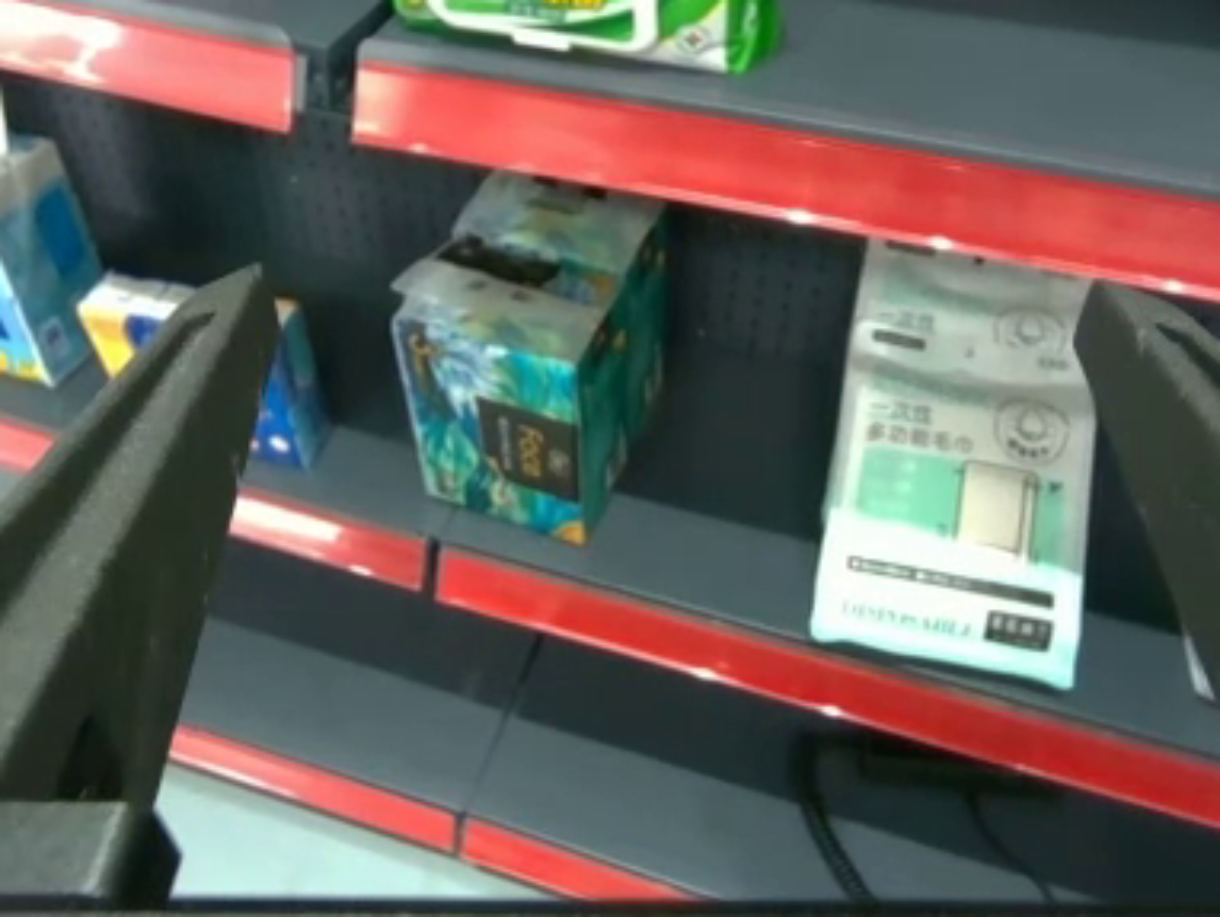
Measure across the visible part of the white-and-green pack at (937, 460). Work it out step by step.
True size ≈ 17.0 cm
Edges: (838, 445), (1087, 483)
Size in pixels = √((1087 - 838)² + (483 - 445)²) = 252 px
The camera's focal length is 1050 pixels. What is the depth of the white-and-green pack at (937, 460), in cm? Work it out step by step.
Distance from the camera = focal length × true size / size in pixels = 1050 × 17.0 / 252 = 70.8 cm
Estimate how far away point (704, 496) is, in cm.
80.5
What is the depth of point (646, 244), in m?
0.73
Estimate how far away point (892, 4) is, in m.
0.55
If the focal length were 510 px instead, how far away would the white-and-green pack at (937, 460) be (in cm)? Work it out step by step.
Distance from the camera = focal length × true size / size in pixels = 510 × 17.0 / 252 = 34.4 cm
